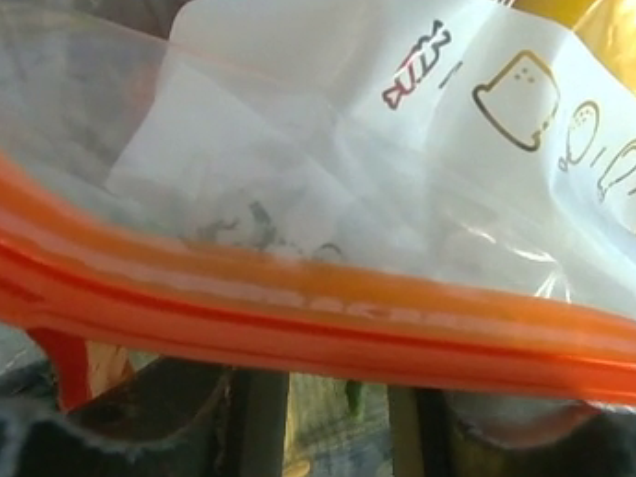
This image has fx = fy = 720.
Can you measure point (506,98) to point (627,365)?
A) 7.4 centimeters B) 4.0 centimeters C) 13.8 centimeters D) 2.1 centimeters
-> B
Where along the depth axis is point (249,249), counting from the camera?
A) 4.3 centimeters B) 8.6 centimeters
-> B
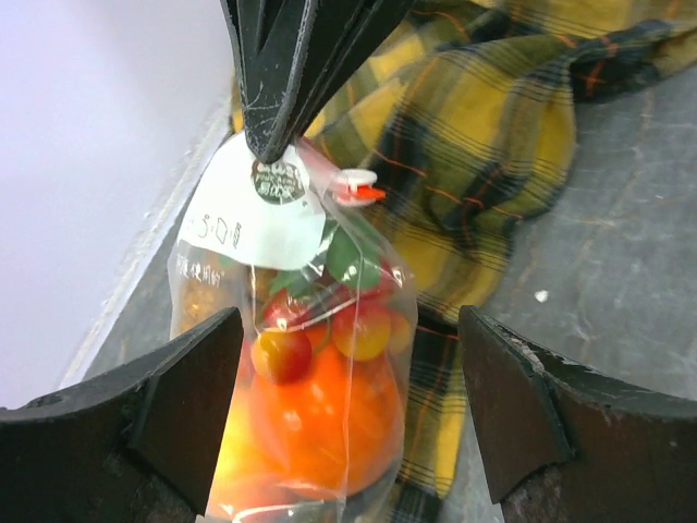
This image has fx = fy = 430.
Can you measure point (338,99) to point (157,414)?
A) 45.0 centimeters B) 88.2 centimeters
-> A
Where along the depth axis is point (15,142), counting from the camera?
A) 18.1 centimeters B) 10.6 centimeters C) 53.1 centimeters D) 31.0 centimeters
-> C
